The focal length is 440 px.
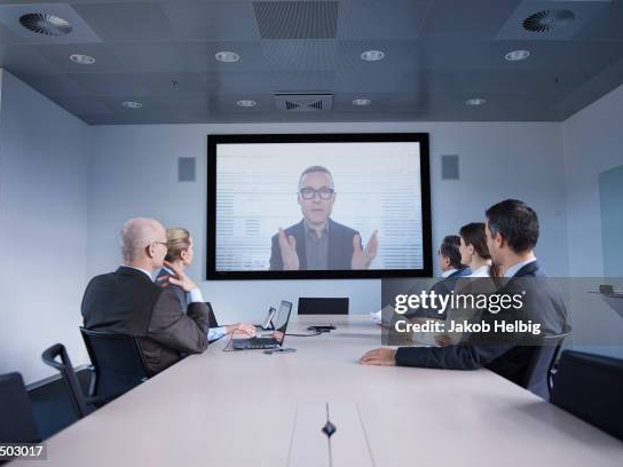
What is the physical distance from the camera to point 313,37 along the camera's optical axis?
3.68 metres

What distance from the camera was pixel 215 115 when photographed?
5.54 m

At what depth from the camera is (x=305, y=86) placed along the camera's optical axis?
4662mm

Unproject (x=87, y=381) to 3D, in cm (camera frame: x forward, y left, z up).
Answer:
(468, 236, -157)

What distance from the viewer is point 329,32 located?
3613 mm

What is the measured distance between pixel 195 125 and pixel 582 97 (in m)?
4.76

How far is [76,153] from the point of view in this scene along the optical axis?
5575 millimetres

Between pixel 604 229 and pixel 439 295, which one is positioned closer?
pixel 439 295

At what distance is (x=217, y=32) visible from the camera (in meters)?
3.64

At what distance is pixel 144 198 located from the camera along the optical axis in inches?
231

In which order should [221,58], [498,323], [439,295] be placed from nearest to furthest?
[498,323] → [439,295] → [221,58]

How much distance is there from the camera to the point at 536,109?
5374mm

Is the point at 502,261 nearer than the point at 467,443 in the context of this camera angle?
No

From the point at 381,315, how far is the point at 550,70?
10.1 ft

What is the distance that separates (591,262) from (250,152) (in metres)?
4.51

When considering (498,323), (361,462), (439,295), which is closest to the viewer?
(361,462)

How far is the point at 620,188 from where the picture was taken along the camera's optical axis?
474cm

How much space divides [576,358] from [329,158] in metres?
4.89

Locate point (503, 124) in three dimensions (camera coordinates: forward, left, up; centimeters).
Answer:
(587, -258, 147)

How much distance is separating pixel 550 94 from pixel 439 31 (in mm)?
2087

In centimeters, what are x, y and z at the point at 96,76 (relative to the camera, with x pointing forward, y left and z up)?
(443, 214, 157)

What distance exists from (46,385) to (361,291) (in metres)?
3.69

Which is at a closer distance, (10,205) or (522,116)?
(10,205)
